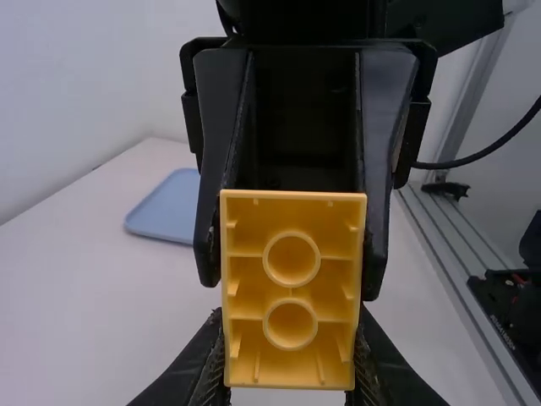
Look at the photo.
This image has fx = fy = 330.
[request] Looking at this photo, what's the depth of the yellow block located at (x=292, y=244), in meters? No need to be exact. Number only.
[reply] 0.08
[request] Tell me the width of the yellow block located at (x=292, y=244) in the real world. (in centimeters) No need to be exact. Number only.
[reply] 3
